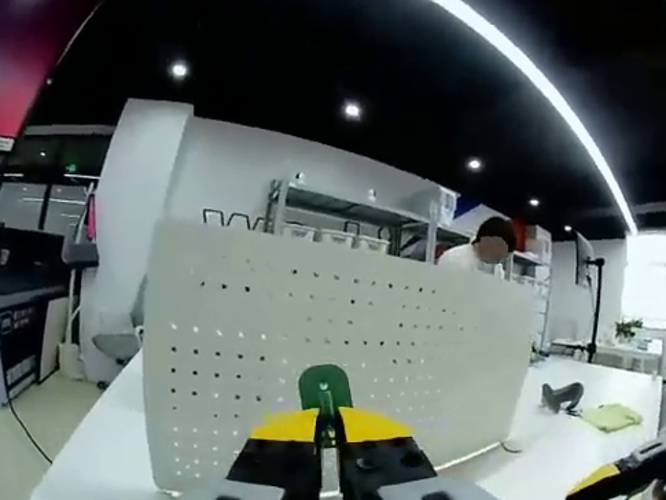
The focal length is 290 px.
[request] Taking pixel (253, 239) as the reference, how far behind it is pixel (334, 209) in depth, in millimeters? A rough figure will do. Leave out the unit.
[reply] 2480
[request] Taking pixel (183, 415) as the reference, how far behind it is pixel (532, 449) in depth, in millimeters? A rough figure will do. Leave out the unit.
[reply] 159
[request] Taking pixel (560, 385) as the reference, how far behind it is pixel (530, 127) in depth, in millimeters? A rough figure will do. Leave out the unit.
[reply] 1555
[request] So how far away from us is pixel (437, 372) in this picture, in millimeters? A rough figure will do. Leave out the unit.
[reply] 406
